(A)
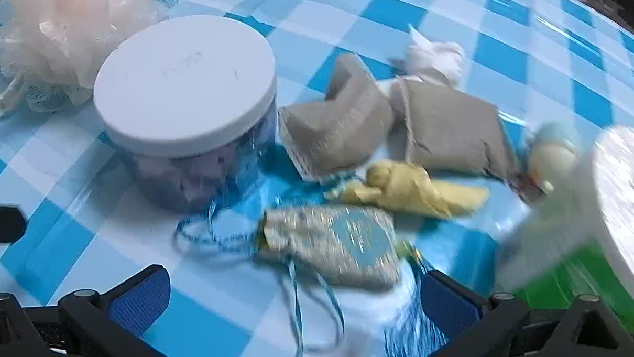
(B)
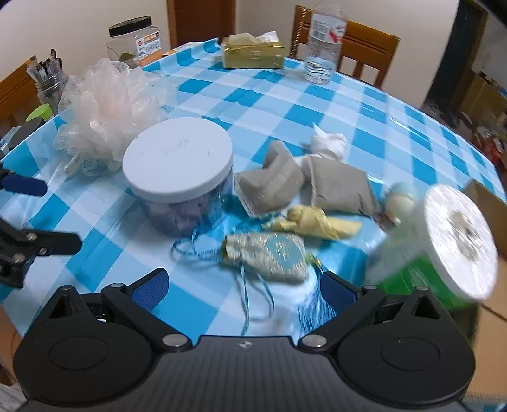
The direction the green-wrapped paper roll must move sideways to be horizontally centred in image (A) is left.
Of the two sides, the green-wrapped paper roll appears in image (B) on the right.
